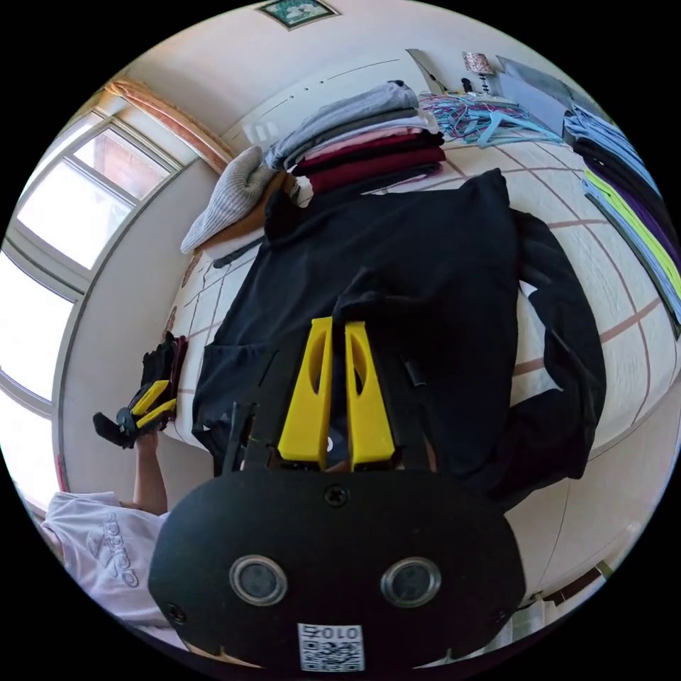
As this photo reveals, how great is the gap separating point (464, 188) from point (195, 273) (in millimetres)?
1097

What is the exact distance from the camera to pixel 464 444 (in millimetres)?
167

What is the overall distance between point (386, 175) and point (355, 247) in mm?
211

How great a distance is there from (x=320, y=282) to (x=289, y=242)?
184mm

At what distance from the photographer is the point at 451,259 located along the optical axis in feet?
0.714

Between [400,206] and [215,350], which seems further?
[215,350]

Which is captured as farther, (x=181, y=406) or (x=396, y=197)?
(x=181, y=406)

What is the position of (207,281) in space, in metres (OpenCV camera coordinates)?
(-0.521, -0.263, 0.651)

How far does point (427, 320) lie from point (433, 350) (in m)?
0.036

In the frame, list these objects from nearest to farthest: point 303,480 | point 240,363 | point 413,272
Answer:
1. point 303,480
2. point 413,272
3. point 240,363

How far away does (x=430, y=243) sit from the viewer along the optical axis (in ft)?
0.774

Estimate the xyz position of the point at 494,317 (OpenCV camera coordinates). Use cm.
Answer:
(17.3, -3.5, 18.2)

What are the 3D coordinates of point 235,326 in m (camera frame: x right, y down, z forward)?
(-0.241, -0.050, 0.417)

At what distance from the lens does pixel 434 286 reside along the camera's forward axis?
22.5 cm

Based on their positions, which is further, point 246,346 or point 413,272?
point 246,346

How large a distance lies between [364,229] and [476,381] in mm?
293

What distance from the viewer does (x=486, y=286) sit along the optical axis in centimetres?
19.0

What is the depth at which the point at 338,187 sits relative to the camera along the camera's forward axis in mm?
371

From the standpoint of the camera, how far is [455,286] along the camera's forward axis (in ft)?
0.692

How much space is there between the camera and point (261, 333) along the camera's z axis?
14.06 inches

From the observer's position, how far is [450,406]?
0.608 feet

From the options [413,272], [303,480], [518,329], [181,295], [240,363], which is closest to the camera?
[303,480]
